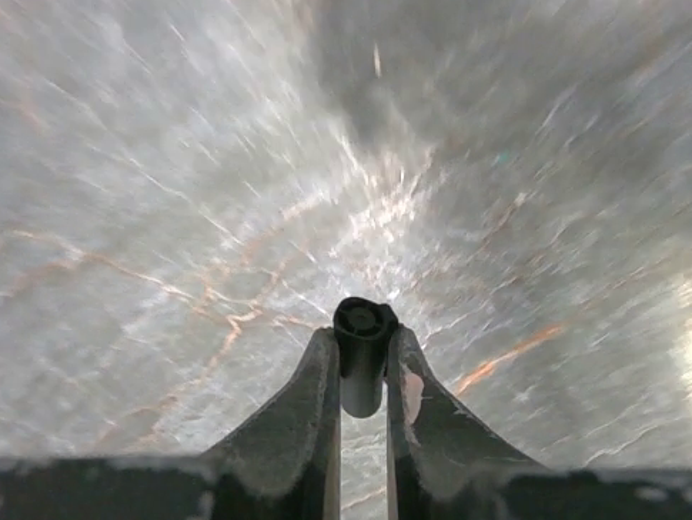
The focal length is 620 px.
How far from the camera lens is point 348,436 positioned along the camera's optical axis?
0.275 ft

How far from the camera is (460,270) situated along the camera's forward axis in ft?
0.79

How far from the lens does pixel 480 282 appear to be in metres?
0.24

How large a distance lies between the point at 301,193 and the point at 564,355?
0.435ft

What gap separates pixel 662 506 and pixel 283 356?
0.24 meters

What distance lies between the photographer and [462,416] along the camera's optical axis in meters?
0.09

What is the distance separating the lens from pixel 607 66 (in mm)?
194

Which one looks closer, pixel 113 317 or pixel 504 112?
pixel 504 112

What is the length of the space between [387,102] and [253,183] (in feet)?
0.18

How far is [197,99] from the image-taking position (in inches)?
8.12

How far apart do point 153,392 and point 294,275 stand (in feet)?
0.31

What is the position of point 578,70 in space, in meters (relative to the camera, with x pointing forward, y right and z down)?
(0.196, 0.075, -0.061)

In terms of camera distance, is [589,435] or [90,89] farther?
[589,435]

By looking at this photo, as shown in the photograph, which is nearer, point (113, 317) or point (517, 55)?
point (517, 55)

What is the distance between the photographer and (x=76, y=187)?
22.6 cm

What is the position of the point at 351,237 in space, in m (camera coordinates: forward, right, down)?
(0.233, 0.002, -0.008)

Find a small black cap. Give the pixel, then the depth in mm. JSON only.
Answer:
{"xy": [364, 322], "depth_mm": 138}

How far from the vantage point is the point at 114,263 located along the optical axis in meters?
0.24
